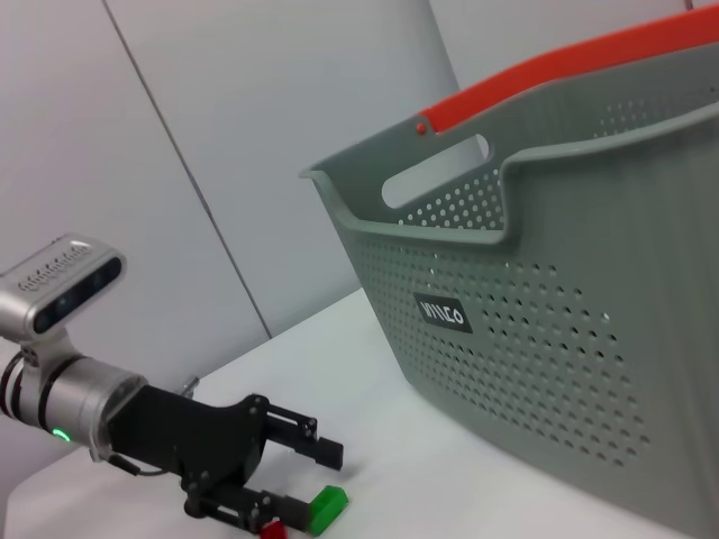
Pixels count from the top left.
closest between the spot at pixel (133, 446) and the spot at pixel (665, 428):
the spot at pixel (665, 428)
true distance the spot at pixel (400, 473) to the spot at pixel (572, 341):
196 millimetres
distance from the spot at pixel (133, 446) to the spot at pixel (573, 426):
272 millimetres
